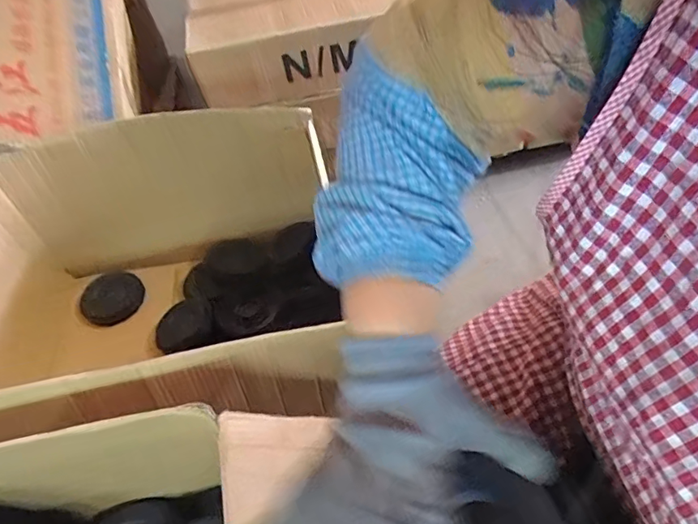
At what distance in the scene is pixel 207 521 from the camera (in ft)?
2.16

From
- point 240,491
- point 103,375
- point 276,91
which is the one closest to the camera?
point 240,491

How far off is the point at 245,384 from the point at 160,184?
1.937 ft

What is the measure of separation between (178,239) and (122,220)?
0.14 metres

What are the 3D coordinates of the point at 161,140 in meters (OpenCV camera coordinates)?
(-0.355, -0.232, 0.998)

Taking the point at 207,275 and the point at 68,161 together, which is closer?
the point at 68,161

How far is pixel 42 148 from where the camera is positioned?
928 mm

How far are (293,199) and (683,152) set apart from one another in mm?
1077

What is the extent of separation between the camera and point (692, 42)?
186mm

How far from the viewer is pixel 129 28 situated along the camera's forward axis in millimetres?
1542

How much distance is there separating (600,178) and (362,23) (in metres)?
1.38

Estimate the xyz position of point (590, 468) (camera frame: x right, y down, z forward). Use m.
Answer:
(0.162, 0.139, 0.327)

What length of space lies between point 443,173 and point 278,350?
39.4cm

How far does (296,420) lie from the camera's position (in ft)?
1.94

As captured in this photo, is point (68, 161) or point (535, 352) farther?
point (68, 161)

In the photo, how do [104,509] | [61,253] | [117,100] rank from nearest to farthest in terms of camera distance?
[104,509] < [61,253] < [117,100]

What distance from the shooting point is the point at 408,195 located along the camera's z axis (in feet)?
1.05

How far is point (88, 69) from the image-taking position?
111.7 cm

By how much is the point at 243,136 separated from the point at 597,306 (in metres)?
0.91

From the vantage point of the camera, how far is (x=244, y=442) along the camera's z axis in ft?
1.78

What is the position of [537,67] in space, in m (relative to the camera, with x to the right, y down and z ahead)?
(0.102, -0.105, 0.265)

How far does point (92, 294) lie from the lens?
108.6 cm

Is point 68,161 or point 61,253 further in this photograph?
point 61,253
